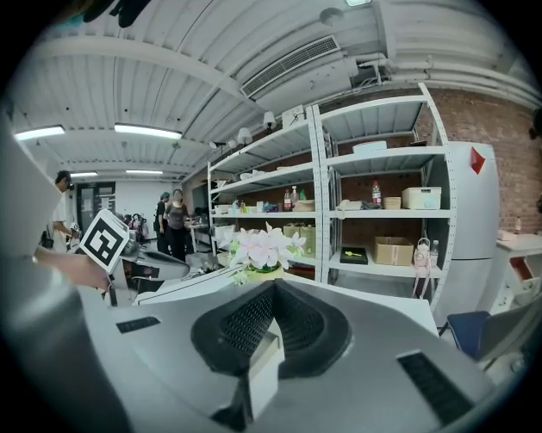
[request] Find the difference in distance from the camera, pixel (160,163) versus the flowers @ (263,248).
[A] 3.34m
[B] 6.56m
[reply] A
[request] Of the two, pixel (247,244) and pixel (224,193), which one is farther back?
[A] pixel (224,193)
[B] pixel (247,244)
[reply] A
[request] Measured from the camera, is pixel (346,281) farther than pixel (185,172)?
[A] Yes
[B] No
[reply] B
[request] please estimate depth for pixel (364,224)
[A] 0.66m
[B] 2.65m
[C] 1.32m
[reply] C
